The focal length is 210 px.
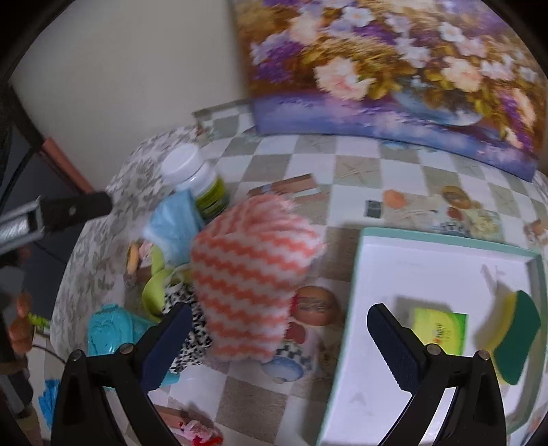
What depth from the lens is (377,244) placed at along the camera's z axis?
19.9cm

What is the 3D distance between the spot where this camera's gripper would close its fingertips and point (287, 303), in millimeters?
53

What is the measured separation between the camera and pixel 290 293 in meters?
0.176

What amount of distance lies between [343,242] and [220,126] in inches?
14.11

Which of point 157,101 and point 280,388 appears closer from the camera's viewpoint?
point 280,388

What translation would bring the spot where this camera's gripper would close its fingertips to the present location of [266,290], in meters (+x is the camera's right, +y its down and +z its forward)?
(-0.010, 0.002, 0.035)

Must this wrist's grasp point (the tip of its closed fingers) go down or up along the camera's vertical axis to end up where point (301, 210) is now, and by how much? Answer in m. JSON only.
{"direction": "up", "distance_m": 0.074}

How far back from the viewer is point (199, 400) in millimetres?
169

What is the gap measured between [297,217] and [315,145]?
16.7 centimetres

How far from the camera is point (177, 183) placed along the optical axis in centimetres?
20.3

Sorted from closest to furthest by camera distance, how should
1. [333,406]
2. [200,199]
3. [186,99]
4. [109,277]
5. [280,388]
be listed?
[333,406], [280,388], [200,199], [109,277], [186,99]

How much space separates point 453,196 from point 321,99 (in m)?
0.241

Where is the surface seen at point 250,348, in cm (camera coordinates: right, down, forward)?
(-2.4, 9.4, 16.9)

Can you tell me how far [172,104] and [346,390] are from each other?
2.195 ft

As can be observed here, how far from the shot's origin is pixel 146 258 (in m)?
0.276

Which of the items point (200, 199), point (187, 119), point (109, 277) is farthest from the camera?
point (187, 119)

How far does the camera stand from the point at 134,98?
411 mm

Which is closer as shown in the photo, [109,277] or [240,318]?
[240,318]

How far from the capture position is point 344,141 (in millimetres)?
293

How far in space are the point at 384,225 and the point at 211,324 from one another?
20.5 cm

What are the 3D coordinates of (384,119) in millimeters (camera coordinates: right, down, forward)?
(164, -188, 254)

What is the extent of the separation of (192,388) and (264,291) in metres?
0.149

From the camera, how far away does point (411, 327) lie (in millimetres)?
140

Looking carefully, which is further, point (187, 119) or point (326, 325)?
point (187, 119)

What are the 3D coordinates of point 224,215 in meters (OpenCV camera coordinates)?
(-0.054, -0.026, 0.209)

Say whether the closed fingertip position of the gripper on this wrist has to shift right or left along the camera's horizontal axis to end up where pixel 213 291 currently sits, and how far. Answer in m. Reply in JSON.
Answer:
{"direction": "left", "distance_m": 0.055}

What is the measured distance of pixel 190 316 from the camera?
100 millimetres
